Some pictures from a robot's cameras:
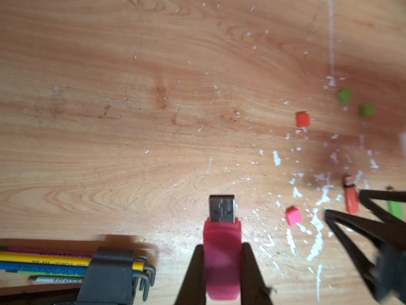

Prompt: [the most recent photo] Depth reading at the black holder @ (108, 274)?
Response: About 19.3 centimetres

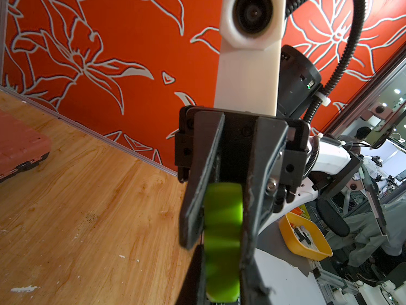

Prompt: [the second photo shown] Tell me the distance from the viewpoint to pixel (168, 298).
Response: About 39.6 centimetres

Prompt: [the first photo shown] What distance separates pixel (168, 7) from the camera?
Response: About 21.8 centimetres

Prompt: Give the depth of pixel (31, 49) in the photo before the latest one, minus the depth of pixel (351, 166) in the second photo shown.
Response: -17.4 centimetres

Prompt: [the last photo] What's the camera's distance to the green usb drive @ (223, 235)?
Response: About 8.4 centimetres

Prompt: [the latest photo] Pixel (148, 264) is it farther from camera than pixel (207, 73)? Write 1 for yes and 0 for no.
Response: 0

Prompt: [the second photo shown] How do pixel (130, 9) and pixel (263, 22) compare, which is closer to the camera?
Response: Pixel (263, 22)

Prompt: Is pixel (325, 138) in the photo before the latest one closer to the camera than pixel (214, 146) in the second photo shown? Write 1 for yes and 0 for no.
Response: 0

